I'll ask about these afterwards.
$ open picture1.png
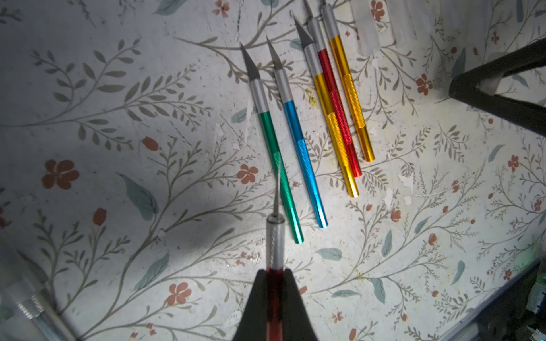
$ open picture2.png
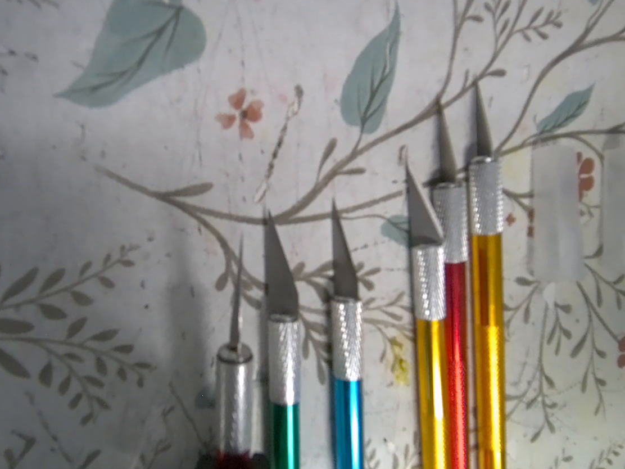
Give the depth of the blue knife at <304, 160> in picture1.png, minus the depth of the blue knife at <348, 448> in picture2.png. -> 0.036 metres.
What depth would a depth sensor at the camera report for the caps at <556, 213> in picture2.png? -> Approx. 0.145 metres.
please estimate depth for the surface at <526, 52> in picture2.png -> Approx. 0.137 metres.
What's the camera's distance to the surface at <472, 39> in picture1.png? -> Approx. 0.189 metres.
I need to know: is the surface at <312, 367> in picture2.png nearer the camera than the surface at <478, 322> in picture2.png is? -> Yes.
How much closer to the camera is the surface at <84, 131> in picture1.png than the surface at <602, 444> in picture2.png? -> 0.070 metres.
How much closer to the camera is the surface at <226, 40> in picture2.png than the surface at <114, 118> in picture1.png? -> 0.023 metres.
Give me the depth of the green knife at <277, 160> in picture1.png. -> Approx. 0.134 metres.
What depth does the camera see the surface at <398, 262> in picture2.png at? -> Approx. 0.117 metres.
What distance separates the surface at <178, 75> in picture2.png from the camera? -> Approx. 0.082 metres.
